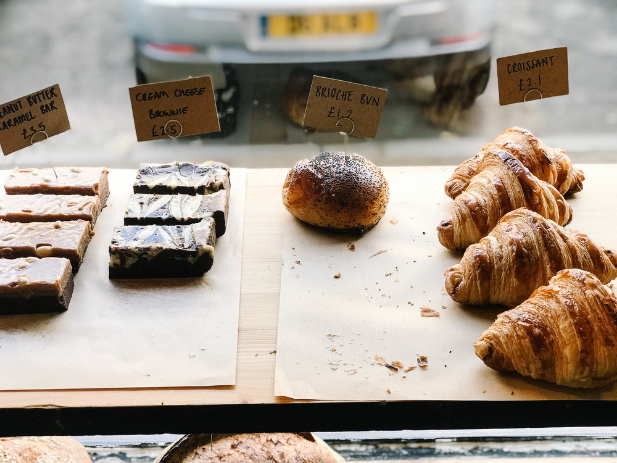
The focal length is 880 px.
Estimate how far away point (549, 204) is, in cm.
84.4
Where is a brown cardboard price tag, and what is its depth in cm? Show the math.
Pixel: (174, 108)
Opposite edges: (133, 113), (216, 104)
Span in the image = sqrt((216 - 133)^2 + (113 - 104)^2) = 83 px
Actual span: about 8.0 cm
Distance = focal length * actual span / span in the image = 880 * 8.0 / 83 = 84.8 cm
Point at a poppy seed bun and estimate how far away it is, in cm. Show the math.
Pixel: (337, 192)
Opposite edges: (282, 186), (389, 197)
Span in the image = sqrt((389 - 282)^2 + (197 - 186)^2) = 108 px
Actual span: about 10.8 cm
Distance = focal length * actual span / span in the image = 880 * 10.8 / 108 = 88.0 cm
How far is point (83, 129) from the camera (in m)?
1.177
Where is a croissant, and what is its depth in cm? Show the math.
Pixel: (529, 158)
Opposite edges: (454, 170), (580, 169)
Span in the image = sqrt((580 - 454)^2 + (170 - 169)^2) = 126 px
Actual span: about 13.0 cm
Distance = focal length * actual span / span in the image = 880 * 13.0 / 126 = 90.8 cm
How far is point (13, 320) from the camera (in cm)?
79.2
